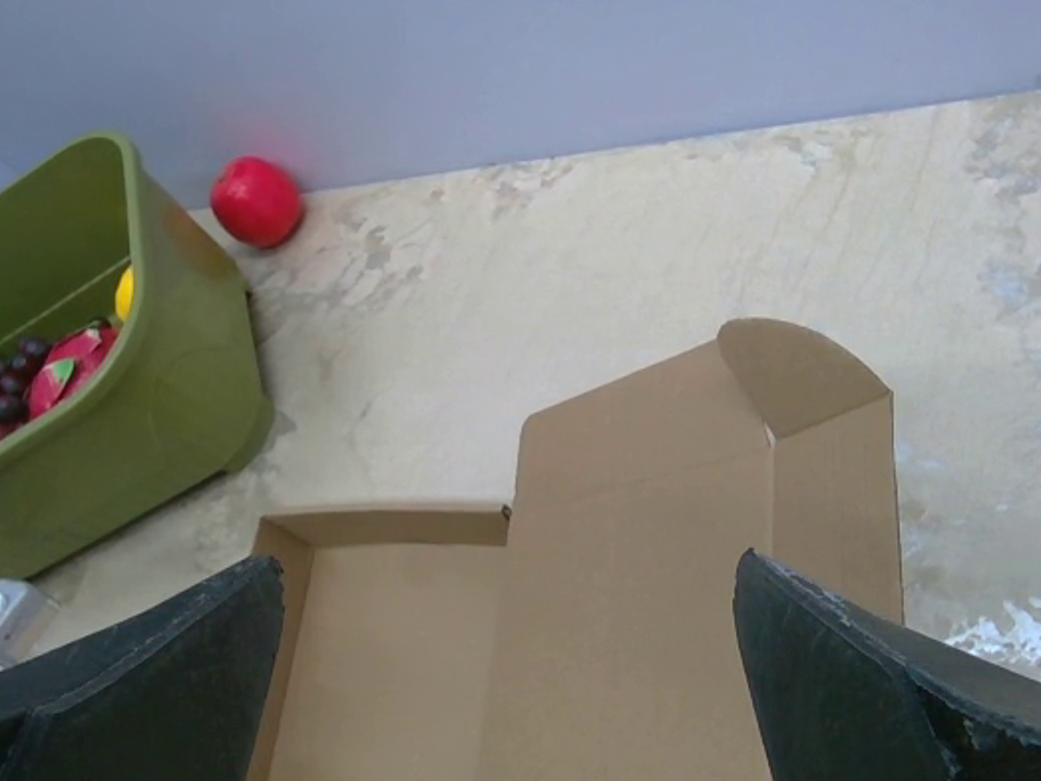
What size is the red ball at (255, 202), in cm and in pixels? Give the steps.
True span ≈ 7.4 cm
Edge pixels: (227, 231), (285, 173)
Span in the image = √((285 − 227)² + (231 − 173)²) = 82 px
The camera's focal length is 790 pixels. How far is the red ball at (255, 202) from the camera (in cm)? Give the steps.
Distance from the camera = focal length × true span ÷ span in the image = 790 × 7.4 ÷ 82 = 71.3 cm
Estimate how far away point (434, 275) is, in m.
0.645
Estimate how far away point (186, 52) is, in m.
0.624
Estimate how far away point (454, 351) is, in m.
0.607
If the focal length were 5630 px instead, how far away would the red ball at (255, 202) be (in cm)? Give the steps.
Distance from the camera = focal length × true span ÷ span in the image = 5630 × 7.4 ÷ 82 = 508.1 cm
